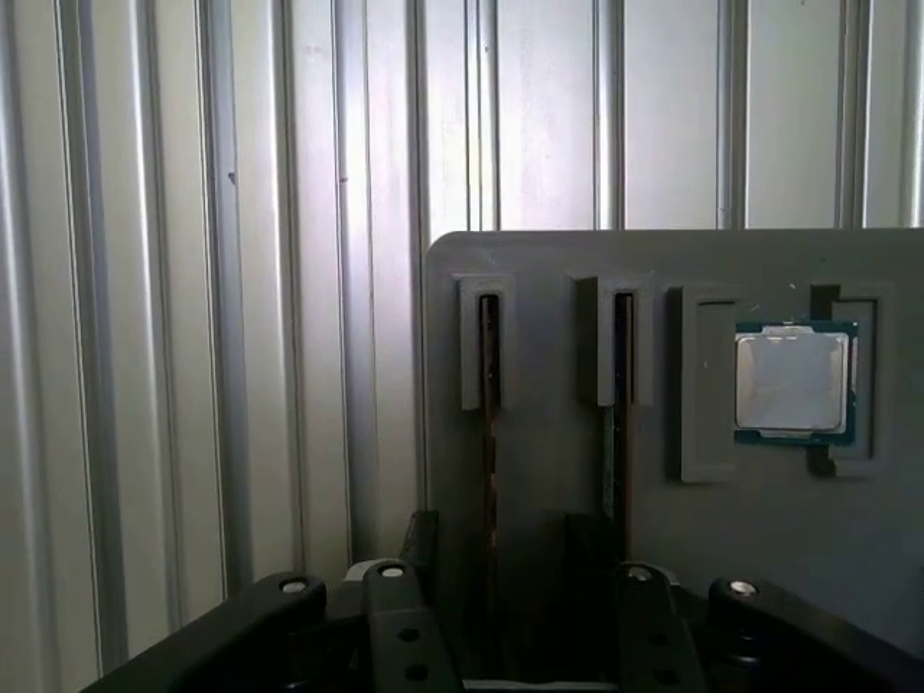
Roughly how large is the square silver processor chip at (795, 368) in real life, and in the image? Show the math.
Physical span ≈ 3.5 cm
Edges: (794, 440), (796, 325)
Apparent span = √((796 - 794)² + (440 - 325)²) = 115 px
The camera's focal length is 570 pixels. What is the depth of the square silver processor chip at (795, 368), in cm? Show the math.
Distance from the camera = focal length · physical span / apparent span = 570 · 3.5 / 115 = 17.3 cm
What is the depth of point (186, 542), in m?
0.178
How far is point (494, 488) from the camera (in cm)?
17.2
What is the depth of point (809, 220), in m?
0.180
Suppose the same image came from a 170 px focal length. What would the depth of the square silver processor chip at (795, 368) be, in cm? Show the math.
Distance from the camera = focal length · physical span / apparent span = 170 · 3.5 / 115 = 5.2 cm
